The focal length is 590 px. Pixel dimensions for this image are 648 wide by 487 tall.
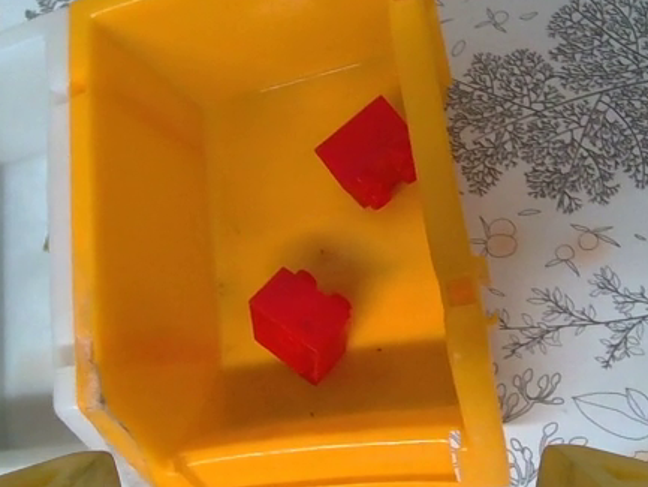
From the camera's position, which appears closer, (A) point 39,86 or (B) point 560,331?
(B) point 560,331

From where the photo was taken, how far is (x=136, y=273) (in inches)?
7.90

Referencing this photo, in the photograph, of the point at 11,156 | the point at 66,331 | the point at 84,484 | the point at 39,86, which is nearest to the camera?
the point at 84,484

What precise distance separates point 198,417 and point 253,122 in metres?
0.128

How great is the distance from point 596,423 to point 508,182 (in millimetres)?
92

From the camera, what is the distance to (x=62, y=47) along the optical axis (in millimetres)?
205

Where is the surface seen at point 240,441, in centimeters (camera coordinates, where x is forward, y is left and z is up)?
(19.5, 2.8, -6.6)

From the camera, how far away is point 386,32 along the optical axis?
227 millimetres

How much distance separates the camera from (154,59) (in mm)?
224

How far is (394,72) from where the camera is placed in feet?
0.802

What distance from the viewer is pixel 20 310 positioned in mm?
285

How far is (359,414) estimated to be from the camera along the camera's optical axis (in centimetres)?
20.2

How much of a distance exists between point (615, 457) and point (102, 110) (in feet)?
0.595

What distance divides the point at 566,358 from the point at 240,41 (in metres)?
0.168

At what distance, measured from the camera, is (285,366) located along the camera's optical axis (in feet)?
0.773

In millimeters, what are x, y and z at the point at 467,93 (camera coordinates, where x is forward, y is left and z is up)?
(237, -58, 60)

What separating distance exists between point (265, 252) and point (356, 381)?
66 millimetres

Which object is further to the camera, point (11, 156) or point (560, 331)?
point (11, 156)

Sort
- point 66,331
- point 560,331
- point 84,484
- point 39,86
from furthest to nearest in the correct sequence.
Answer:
point 39,86 > point 560,331 > point 66,331 > point 84,484

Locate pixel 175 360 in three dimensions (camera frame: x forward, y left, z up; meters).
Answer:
(0.212, 0.054, -0.043)

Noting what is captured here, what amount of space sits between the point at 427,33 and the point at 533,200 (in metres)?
0.087

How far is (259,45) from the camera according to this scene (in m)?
0.227

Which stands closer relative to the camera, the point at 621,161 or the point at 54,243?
the point at 54,243
